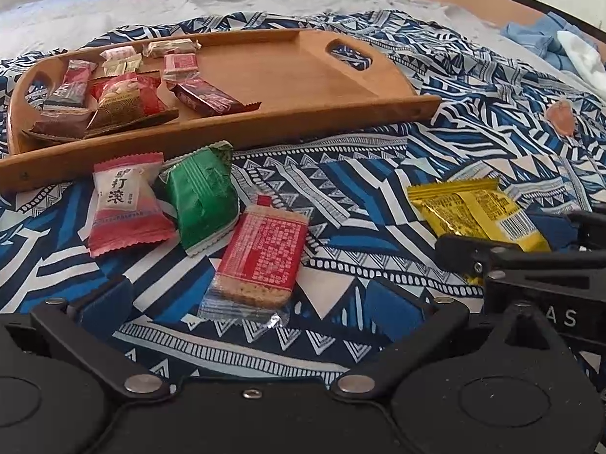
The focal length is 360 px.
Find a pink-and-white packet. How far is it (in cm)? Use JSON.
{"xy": [124, 199], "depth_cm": 18.2}
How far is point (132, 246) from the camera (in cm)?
18.0
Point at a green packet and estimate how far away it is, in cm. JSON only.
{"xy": [201, 195], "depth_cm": 18.9}
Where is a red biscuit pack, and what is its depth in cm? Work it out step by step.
Pixel: (262, 256)
Opposite edges: (224, 254), (298, 270)
Size in pixels = sqrt((298 - 224)^2 + (270 - 254)^2) = 76 px
Real size ≈ 3.6 cm
Depth = focal length * real size / size in pixels = 360 * 3.6 / 76 = 17.1 cm
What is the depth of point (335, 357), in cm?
13.4
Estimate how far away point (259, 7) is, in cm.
73.3
